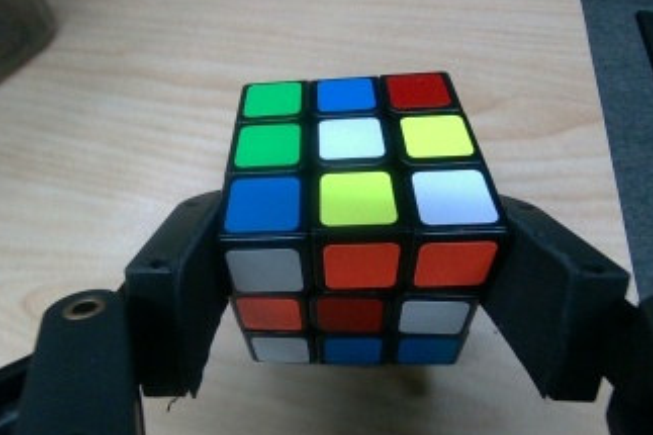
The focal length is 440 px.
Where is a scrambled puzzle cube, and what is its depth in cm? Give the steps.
Pixel: (356, 213)
Edges: (221, 218), (504, 218)
Apparent size = 504 − 221 = 283 px
Actual size ≈ 5.2 cm
Depth = focal length × actual size ÷ apparent size = 440 × 5.2 ÷ 283 = 8.1 cm
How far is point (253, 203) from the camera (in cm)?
8.5
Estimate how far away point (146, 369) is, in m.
0.07
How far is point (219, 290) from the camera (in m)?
0.09
